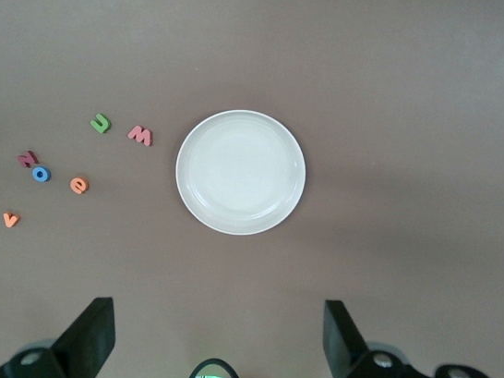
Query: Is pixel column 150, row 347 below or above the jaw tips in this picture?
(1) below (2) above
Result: 1
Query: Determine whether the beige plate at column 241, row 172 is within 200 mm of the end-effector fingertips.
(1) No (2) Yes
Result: 1
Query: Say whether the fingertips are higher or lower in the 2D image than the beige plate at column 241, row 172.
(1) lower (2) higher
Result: 1
